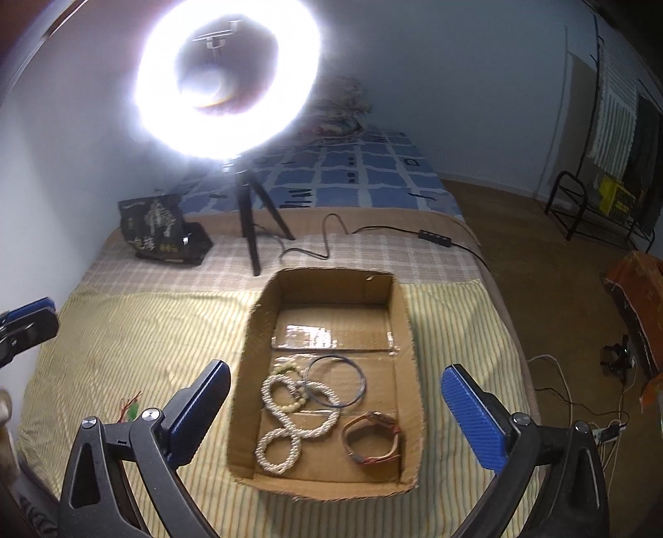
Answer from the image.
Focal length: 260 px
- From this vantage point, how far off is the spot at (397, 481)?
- 20.2 centimeters
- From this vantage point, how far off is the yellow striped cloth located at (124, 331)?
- 33.7 centimeters
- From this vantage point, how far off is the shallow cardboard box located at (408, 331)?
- 27.0 centimeters
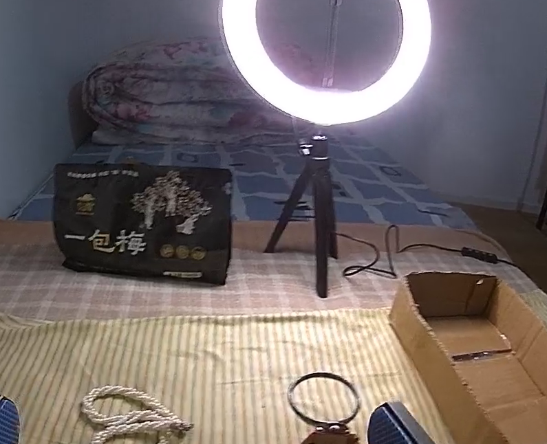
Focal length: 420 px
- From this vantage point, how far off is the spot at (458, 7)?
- 170.1 centimeters
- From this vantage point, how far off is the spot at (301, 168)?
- 113.0 centimeters
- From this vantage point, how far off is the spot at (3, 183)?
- 70.5 centimeters
